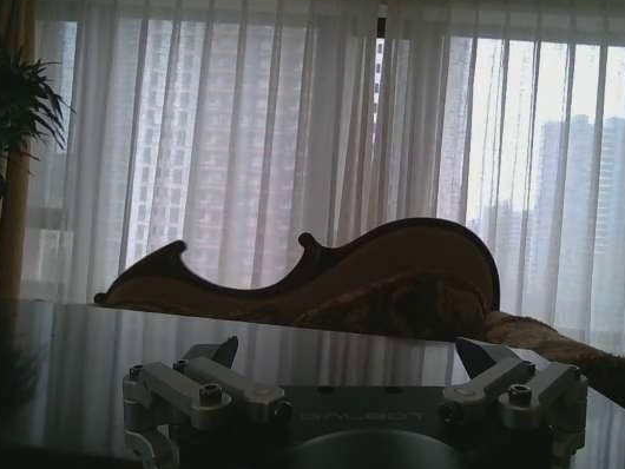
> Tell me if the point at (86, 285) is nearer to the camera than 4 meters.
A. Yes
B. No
A
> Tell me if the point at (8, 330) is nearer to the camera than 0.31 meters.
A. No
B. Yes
A
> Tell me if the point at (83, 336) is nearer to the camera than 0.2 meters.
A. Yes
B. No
B
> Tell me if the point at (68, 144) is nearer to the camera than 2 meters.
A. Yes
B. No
B
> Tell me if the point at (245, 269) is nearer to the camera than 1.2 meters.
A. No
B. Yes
A
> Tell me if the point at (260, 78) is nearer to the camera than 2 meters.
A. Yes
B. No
B
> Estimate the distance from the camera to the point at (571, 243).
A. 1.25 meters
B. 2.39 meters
B
